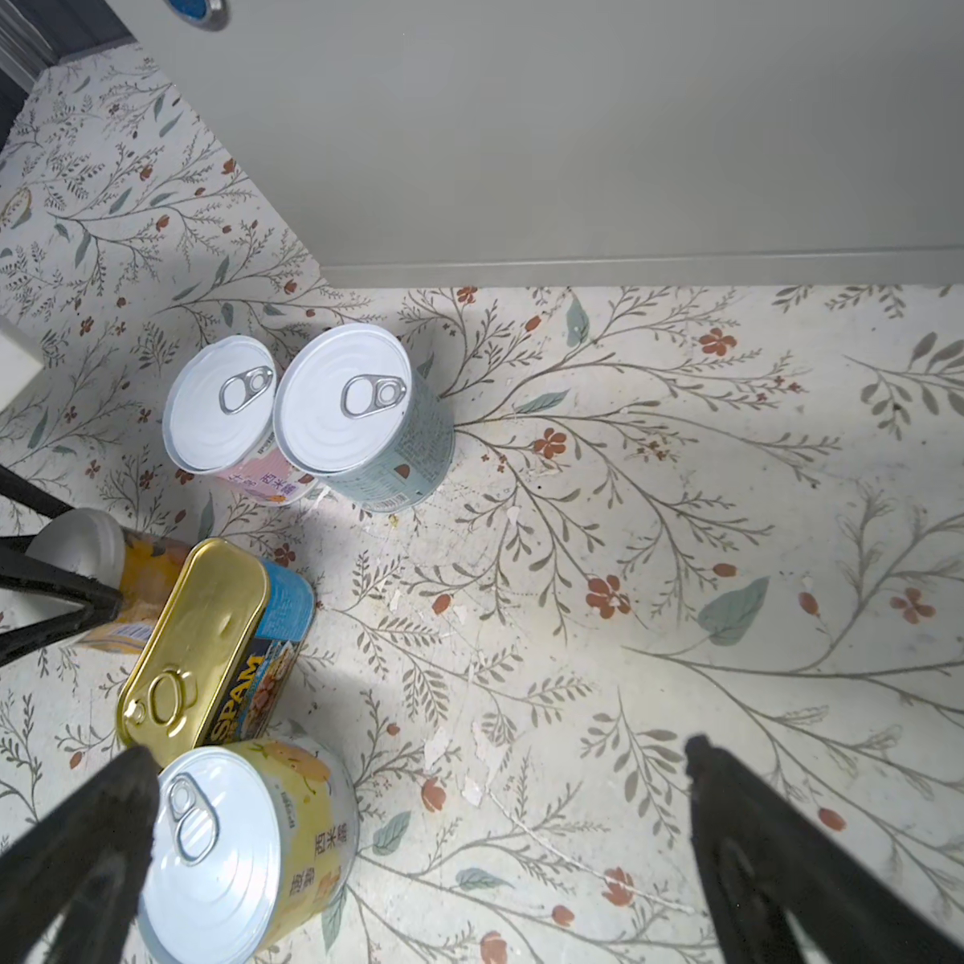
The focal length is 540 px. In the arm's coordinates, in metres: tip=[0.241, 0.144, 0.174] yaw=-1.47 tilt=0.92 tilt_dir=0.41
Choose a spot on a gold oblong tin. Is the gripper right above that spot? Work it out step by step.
Gold oblong tin: pixel (173, 691)
Where the gripper would land: (558, 735)
Offset right in the image ≈ -0.173 m
Offset up in the image ≈ 0.019 m
Image right, in the arm's axes = (cos(yaw), sin(yaw)) = (cos(-1.47), sin(-1.47)) = (0.101, -0.995)
Image up, in the arm's axes = (-sin(yaw), cos(yaw)) = (0.995, 0.101)
Move = offset right · image right + offset up · image up = -0.173 · (0.101, -0.995) + 0.019 · (0.995, 0.101) = (0.001, 0.174) m
New position = tip + move = (0.241, 0.144) + (0.001, 0.174) = (0.242, 0.318) m
Length of the move = √(0.001² + 0.174²) = 0.174 m
Lined up (within 0.02 m)? 0.174 ≥ 0.02, so no
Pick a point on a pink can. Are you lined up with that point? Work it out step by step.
Pink can: pixel (216, 423)
Where the gripper would land: (558, 735)
Offset right in the image ≈ -0.156 m
Offset up in the image ≈ 0.141 m
Image right, in the arm's axes = (cos(yaw), sin(yaw)) = (cos(-1.47), sin(-1.47)) = (0.101, -0.995)
Image up, in the arm's axes = (-sin(yaw), cos(yaw)) = (0.995, 0.101)
Move = offset right · image right + offset up · image up = -0.156 · (0.101, -0.995) + 0.141 · (0.995, 0.101) = (0.125, 0.169) m
New position = tip + move = (0.241, 0.144) + (0.125, 0.169) = (0.366, 0.313) m
Length of the move = √(0.125² + 0.169²) = 0.210 m
Lined up (within 0.02 m)? 0.210 ≥ 0.02, so no
